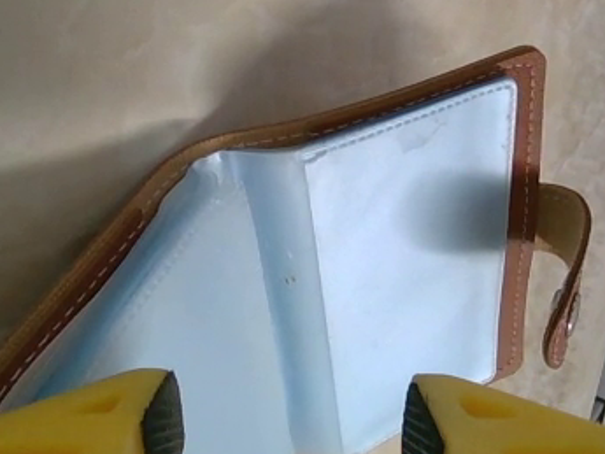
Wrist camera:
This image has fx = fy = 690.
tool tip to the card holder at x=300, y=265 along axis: 4.6 centimeters
